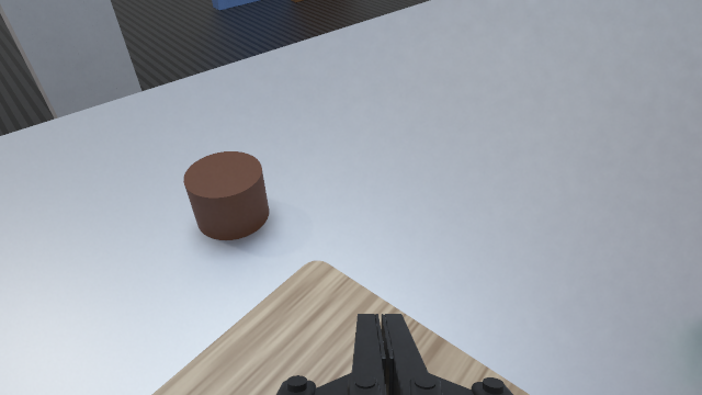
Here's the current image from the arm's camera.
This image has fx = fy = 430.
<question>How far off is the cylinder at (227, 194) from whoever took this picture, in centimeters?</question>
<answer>~19.9 centimeters</answer>
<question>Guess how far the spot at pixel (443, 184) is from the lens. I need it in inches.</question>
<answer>~9.8 inches</answer>
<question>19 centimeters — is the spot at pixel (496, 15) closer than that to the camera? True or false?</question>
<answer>false</answer>
